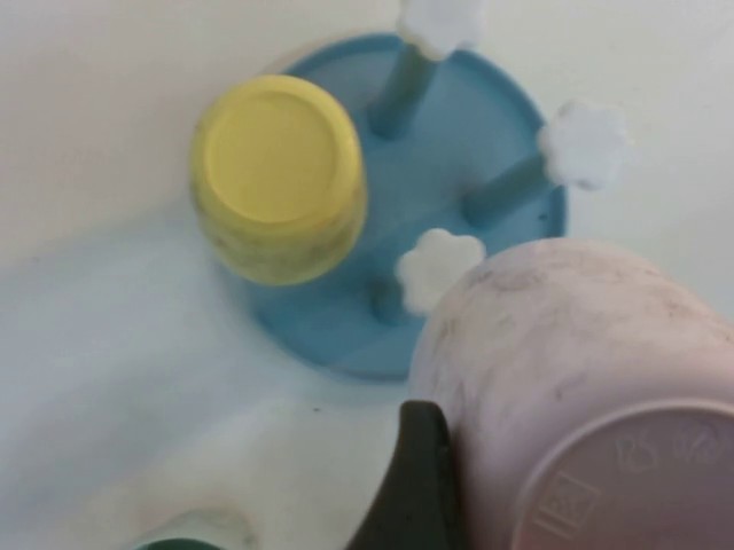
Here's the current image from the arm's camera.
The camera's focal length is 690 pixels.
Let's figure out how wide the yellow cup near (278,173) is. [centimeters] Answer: approximately 5.7 cm
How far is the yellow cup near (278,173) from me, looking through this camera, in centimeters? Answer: approximately 22.2 cm
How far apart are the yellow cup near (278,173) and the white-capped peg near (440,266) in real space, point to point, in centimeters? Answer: approximately 6.1 cm
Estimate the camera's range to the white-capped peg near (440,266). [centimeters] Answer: approximately 23.0 cm
